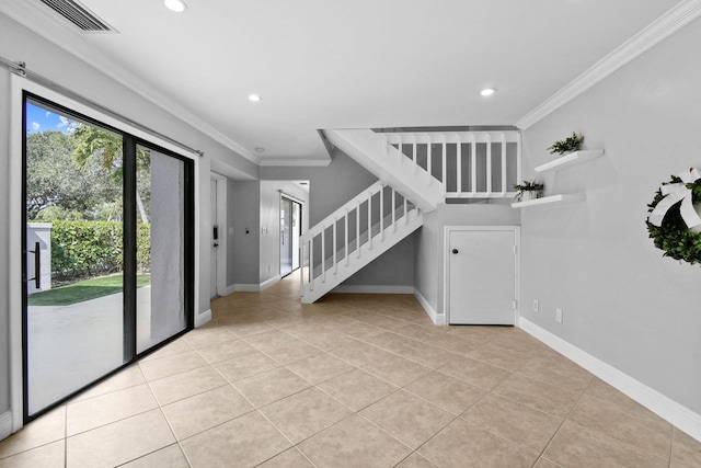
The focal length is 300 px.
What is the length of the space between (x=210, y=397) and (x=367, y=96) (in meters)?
2.81

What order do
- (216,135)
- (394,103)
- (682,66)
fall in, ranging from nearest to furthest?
(682,66), (394,103), (216,135)

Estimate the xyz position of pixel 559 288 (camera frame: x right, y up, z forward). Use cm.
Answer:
(203, -53, 294)

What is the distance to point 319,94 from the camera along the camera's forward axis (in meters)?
2.84

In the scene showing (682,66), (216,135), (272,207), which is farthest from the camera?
(272,207)

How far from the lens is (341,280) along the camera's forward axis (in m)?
4.82

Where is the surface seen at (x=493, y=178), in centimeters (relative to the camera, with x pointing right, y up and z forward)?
(225, 88, 476)

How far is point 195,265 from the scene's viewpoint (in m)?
3.57

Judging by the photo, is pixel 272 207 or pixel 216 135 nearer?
pixel 216 135

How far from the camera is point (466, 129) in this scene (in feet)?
17.6

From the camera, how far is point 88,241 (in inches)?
91.3

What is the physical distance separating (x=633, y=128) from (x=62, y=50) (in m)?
3.91

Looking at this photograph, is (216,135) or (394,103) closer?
(394,103)

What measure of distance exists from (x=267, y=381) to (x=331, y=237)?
355cm

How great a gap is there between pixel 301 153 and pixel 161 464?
174 inches

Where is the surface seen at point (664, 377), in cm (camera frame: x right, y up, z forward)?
(200, -92, 194)

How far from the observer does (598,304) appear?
2453 millimetres

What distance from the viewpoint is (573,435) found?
1740 mm

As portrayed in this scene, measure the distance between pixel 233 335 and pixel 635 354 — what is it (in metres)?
3.53

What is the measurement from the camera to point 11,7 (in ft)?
5.38

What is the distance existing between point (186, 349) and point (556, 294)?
12.1 feet

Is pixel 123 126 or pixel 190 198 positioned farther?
pixel 190 198

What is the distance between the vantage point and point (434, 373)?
249 cm
